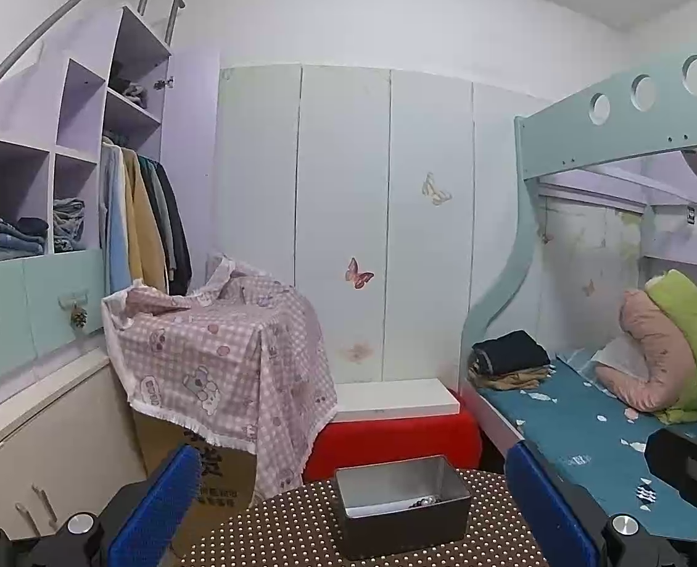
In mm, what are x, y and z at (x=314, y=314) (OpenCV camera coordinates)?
(-139, 123, 1545)

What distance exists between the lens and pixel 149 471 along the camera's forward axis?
958 millimetres

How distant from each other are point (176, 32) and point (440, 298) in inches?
73.50

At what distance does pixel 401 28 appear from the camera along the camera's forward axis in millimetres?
1576

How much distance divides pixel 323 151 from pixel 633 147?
1228mm

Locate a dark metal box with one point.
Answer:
[403,507]

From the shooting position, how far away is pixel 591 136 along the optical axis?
1.090 meters

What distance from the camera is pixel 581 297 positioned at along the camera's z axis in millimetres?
1758

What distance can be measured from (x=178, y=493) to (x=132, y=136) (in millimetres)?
1794

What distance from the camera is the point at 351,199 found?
5.421 ft

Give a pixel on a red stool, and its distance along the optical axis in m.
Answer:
(391, 436), 1.392 m

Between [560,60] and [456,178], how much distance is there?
105.0cm

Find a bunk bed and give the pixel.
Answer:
[662, 418]

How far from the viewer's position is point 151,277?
3.817 feet

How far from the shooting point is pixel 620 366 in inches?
52.26

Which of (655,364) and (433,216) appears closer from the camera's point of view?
(655,364)

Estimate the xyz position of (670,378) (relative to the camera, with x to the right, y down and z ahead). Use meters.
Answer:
(1.236, 0.309, 1.039)

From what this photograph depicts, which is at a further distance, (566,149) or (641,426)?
(566,149)

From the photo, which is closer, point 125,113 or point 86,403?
point 86,403

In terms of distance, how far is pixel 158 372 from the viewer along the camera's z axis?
905 mm

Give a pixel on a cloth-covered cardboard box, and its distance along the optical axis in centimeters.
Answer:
(224, 356), 89.2 centimeters
